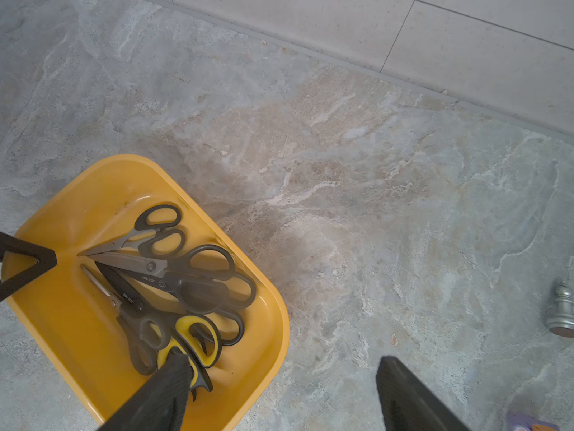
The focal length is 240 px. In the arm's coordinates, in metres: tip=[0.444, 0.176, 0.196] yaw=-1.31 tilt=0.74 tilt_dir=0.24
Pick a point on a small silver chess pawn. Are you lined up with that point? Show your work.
Small silver chess pawn: pixel (563, 313)
Where the gripper would land if it went straight down: (281, 330)
Error right in the picture ≈ 0.305 m
Error up in the picture ≈ 0.014 m
Picture right, in the arm's axes = (cos(yaw), sin(yaw)) = (cos(-1.31), sin(-1.31)) = (0.258, -0.966)
Picture up, in the arm's axes = (-sin(yaw), cos(yaw)) = (0.966, 0.258)
Move = error right × picture right + error up × picture up = 0.305 × (0.258, -0.966) + 0.014 × (0.966, 0.258) = (0.092, -0.291) m
New position = tip + move = (0.444, 0.176) + (0.092, -0.291) = (0.536, -0.115) m
Distance to move = √(0.092² + (-0.291)²) = 0.305 m
Lined up (within 0.02 m)? 0.305 ≥ 0.02, so no
